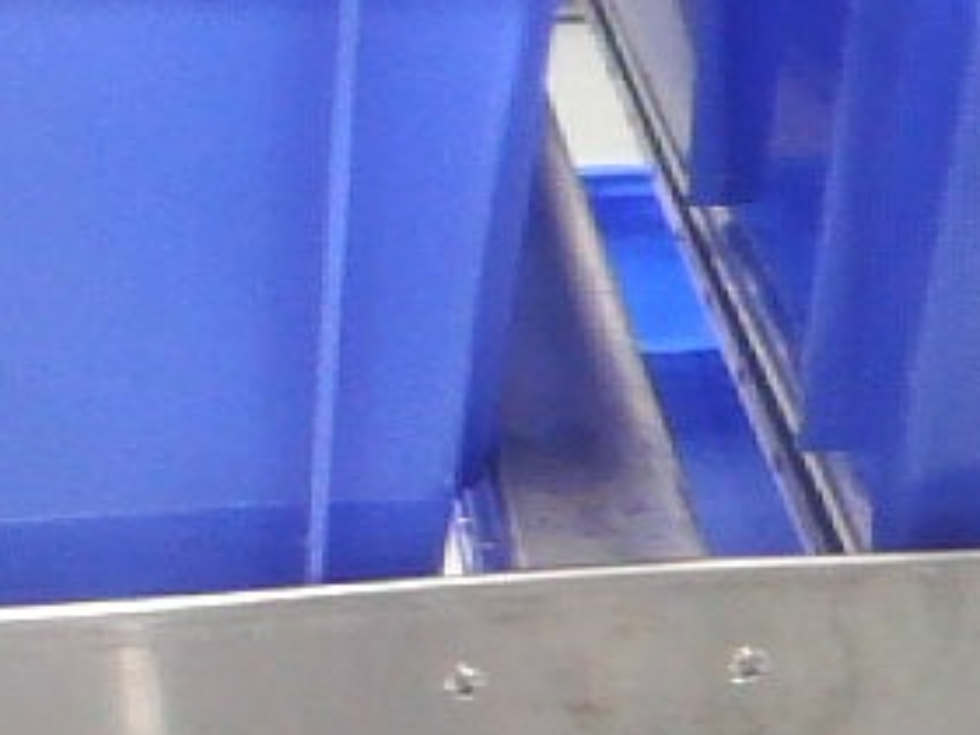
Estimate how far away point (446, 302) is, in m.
0.314
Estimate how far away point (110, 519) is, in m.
0.336
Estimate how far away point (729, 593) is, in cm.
33.8
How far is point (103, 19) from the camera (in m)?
0.277
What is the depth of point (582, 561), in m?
0.339
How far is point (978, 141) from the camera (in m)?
0.302
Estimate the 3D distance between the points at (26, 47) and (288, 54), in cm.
4.2
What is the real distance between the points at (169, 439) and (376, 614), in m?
0.054
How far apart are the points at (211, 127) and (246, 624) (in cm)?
10.1
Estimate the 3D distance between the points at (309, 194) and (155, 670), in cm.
10.4
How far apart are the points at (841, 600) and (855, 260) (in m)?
0.068
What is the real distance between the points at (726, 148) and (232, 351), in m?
0.183
